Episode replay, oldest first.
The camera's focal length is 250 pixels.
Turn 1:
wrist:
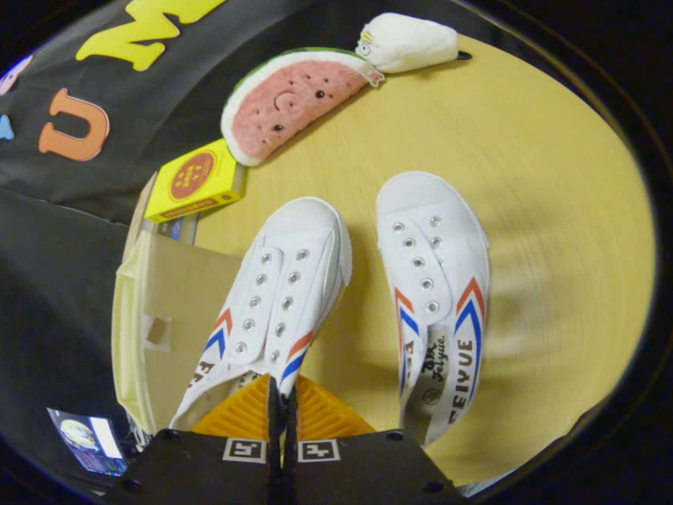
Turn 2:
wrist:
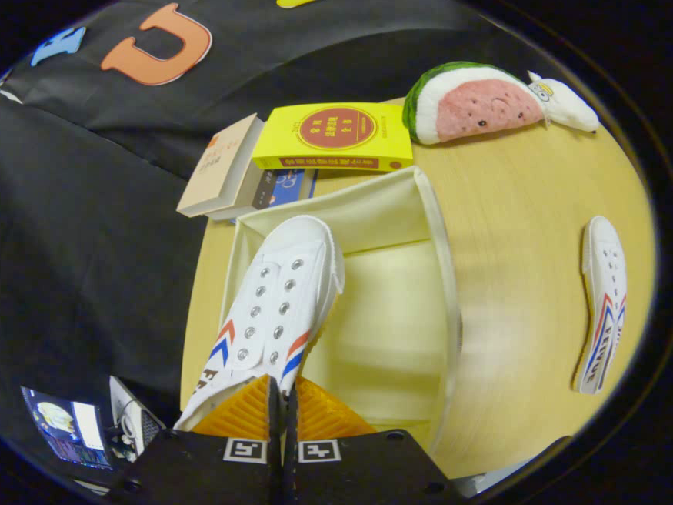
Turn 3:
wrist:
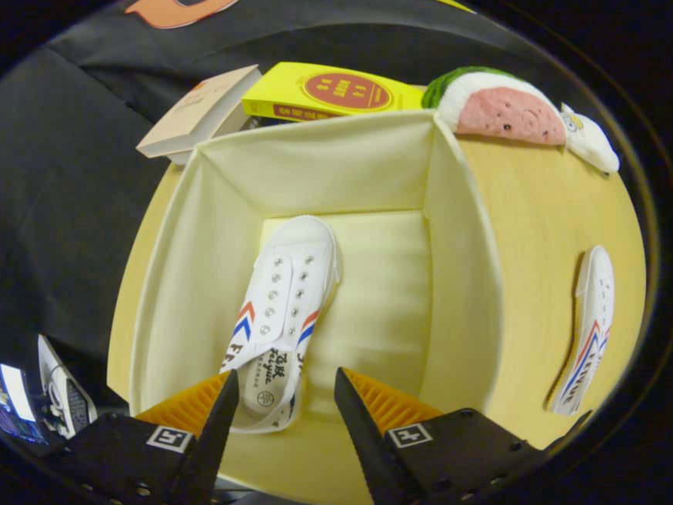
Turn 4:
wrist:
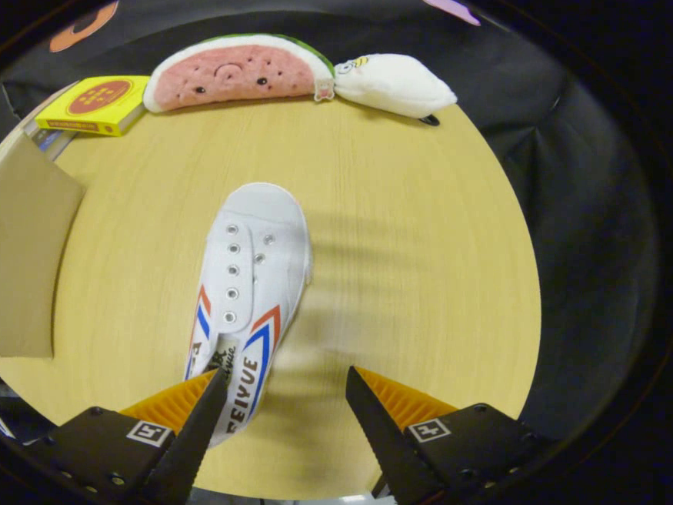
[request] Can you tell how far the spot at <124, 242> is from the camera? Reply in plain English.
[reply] It's about 18.6 centimeters away.
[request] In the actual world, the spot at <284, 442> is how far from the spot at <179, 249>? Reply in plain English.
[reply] approx 22.0 centimeters
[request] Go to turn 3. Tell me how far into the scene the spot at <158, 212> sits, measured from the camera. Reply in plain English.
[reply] It's 39.1 centimeters away.
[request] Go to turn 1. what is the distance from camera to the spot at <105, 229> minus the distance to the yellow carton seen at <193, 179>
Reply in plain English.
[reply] Around 27.7 centimeters deeper.
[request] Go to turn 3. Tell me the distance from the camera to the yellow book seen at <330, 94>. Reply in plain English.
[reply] The camera is 28.5 centimeters from the yellow book seen at <330, 94>.
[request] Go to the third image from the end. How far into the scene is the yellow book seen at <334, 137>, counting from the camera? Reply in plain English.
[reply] I'd say 36.7 centimeters.
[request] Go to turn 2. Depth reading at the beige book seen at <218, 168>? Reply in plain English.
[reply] Close to 40.7 centimeters.
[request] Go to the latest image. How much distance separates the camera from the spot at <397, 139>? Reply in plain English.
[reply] It's about 31.0 centimeters away.
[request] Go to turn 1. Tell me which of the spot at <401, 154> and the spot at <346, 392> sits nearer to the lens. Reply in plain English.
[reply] Looks like the spot at <346, 392>.
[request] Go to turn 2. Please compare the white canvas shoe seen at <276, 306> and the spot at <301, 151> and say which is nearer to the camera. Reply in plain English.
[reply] The white canvas shoe seen at <276, 306> is closer to the camera.
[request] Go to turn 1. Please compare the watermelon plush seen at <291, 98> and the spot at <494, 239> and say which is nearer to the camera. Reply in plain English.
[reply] It looks like the spot at <494, 239> is nearer.
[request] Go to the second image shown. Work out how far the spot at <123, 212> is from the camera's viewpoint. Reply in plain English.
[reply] Somewhere near 56.5 centimeters.
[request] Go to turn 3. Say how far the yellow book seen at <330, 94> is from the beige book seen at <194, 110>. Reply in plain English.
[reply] The distance is about 20.9 centimeters.
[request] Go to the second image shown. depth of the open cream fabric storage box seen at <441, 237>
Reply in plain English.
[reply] Roughly 15.3 centimeters from the viewpoint.
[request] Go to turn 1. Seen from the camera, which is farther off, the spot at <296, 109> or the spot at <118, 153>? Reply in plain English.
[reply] My answer is the spot at <118, 153>.
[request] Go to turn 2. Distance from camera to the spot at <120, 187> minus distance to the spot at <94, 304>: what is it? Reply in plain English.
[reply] It's 7.6 centimeters deeper.
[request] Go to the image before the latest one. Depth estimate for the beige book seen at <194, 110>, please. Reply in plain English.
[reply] About 27.7 centimeters from the camera.
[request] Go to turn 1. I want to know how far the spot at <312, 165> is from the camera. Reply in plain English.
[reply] It's roughly 34.0 centimeters from the lens.
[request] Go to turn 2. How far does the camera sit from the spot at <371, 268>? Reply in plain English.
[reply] It's about 33.1 centimeters away.
